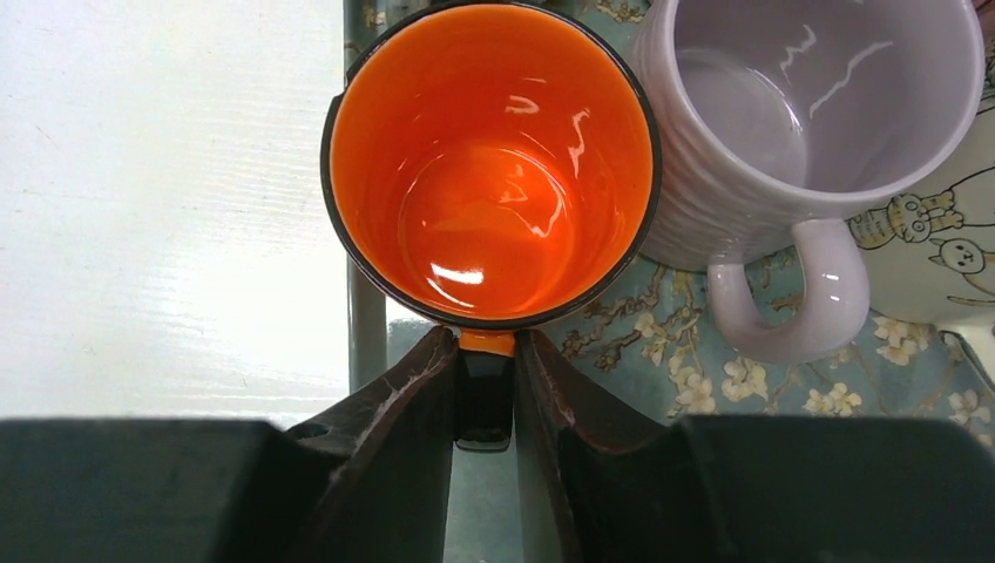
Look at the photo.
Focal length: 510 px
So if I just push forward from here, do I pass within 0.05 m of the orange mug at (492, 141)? yes
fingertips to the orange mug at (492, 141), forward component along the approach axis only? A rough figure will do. Approx. 0.05 m.
